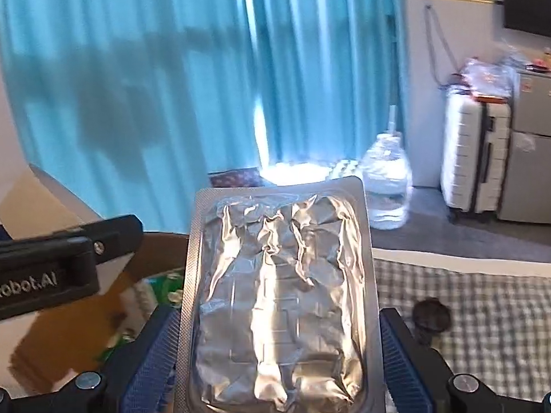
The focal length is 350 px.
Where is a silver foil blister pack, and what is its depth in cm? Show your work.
Pixel: (278, 322)
Opposite edges: (181, 311), (378, 307)
Span in the image = √((378 − 181)² + (311 − 307)²) = 197 px
Real span ≈ 6.3 cm
Distance = focal length × real span ÷ span in the image = 350 × 6.3 ÷ 197 = 11.2 cm
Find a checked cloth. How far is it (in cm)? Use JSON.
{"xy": [535, 379], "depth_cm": 32.7}
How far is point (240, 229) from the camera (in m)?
0.121
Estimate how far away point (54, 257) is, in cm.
8.5
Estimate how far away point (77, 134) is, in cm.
88.6
